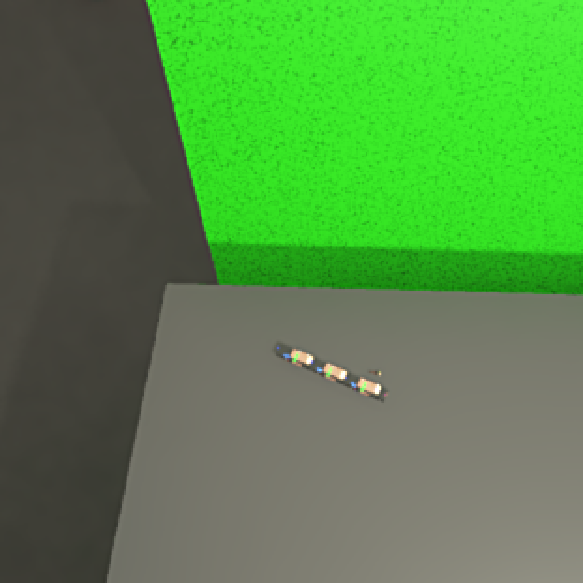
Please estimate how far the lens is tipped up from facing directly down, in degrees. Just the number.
35

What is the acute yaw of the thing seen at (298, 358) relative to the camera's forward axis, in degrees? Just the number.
60

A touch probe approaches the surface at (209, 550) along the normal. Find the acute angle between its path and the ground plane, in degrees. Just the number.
90

